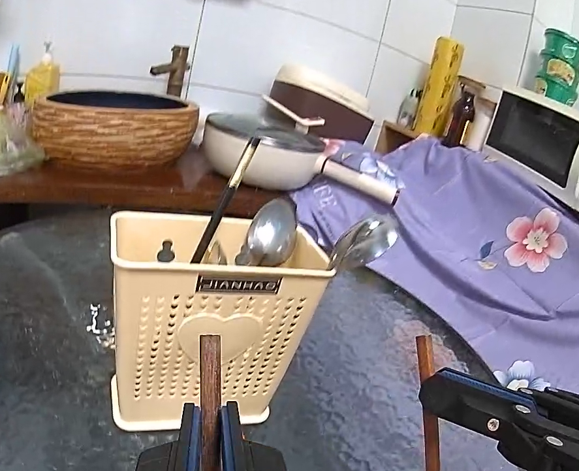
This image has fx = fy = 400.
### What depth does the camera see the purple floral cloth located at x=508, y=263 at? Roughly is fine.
The camera is 837 mm from the purple floral cloth located at x=508, y=263.

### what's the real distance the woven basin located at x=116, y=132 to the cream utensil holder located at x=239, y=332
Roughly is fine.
Roughly 597 mm in a straight line.

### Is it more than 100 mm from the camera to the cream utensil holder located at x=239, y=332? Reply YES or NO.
YES

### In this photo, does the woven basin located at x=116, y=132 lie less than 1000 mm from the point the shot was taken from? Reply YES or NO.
YES

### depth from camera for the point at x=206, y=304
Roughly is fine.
It's roughly 235 mm from the lens.

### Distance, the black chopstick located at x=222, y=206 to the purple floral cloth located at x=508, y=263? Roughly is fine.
The distance is about 791 mm.

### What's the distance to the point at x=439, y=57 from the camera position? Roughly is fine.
Somewhere near 1184 mm.

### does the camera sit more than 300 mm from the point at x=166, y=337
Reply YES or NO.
NO

